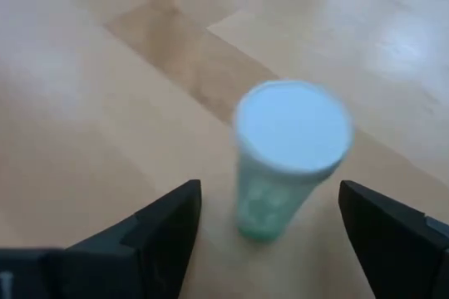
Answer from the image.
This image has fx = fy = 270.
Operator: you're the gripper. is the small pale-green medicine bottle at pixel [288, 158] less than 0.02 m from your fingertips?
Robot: Nope.
